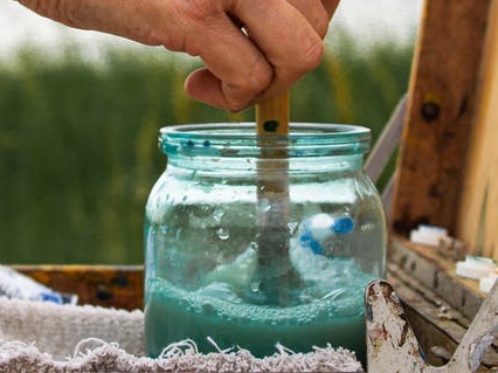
the white towel seen at column 97, row 344 depth value = 67 centimetres.
the spot at pixel column 278, row 214 depth value = 61 centimetres.
the glass jar seen at column 262, row 240 distance from lens = 61 centimetres.
the spot at pixel column 337, row 240 distance from viewpoint = 61 centimetres.
the spot at pixel column 422, row 103 camera range = 82 centimetres.
spatial distance the white towel seen at column 97, row 344 to the glass jar seen at column 262, row 240 = 10 centimetres.
